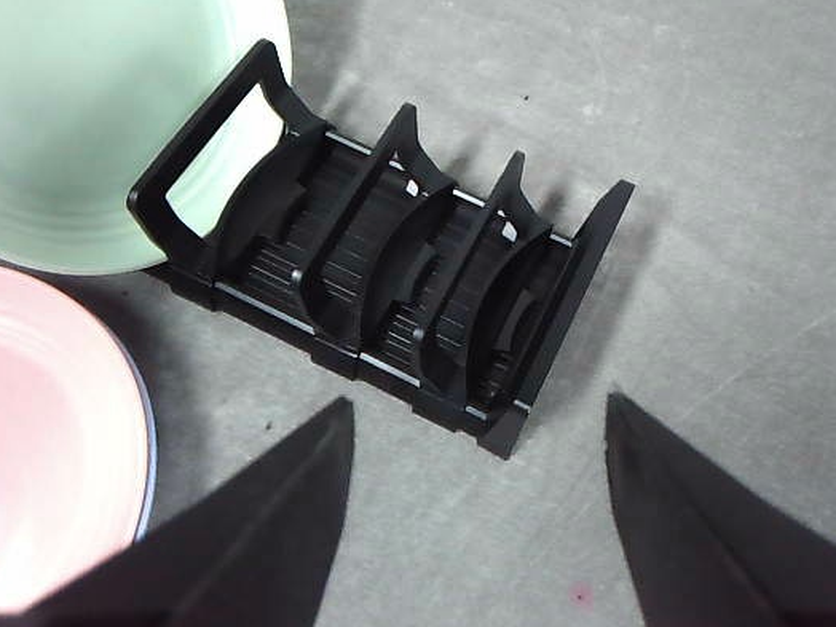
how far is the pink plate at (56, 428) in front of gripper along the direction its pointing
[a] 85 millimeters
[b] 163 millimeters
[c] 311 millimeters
[b]
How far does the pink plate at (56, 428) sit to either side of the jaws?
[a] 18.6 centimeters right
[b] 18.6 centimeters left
[b]
